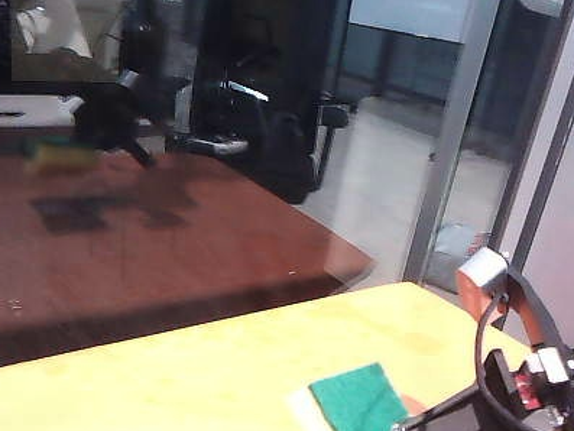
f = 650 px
(1) how far is the surface at (126, 404) from the surface at (311, 303) in real life
I need it in cm. Answer in JSON.
Solution: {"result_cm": 26.5}
(2) how far is the surface at (513, 110) from the surface at (301, 297) in real life
I need it in cm. Answer in JSON.
Solution: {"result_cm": 37.3}
(3) how far is the surface at (164, 357) from the surface at (321, 346) in real life
I need it in cm. Answer in JSON.
Solution: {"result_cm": 15.4}
(4) Checking: how far is the surface at (164, 357) from my camera right now, in cm? Answer in JSON.
Solution: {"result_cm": 56.0}
(5) Which has the lower depth value, the surface at (311, 303) or the surface at (369, 394)? Answer in JSON.
Solution: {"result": "surface at (369, 394)"}
(6) hey which is further back, the surface at (321, 346) or the surface at (126, 404)
Answer in JSON.
Solution: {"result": "surface at (321, 346)"}
(7) In terms of depth, which comes first from the camera: the surface at (513, 110) or the surface at (301, 297)? Answer in JSON.
Solution: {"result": "surface at (301, 297)"}
